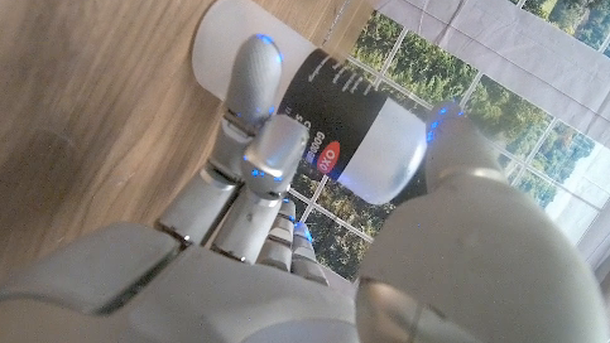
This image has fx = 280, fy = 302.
how far apart the surface at (x=162, y=163) and the surface at (x=58, y=129)
Answer in centimeters. -> 8.5 cm
how far apart the surface at (x=210, y=33) and the surface at (x=370, y=120)
Answer in centimeters. -> 10.4 cm
how far apart the surface at (x=383, y=189) and the surface at (x=119, y=35)
Answer in centimeters. -> 14.7 cm
Estimate depth: the surface at (x=119, y=35). Answer in centimeters. -> 13.0 cm
distance from camera to the surface at (x=250, y=23)? Answer in centimeters. -> 17.5 cm
In this photo, does the surface at (x=210, y=33) lie less than 31 cm from the point the shot was taken from? -> yes
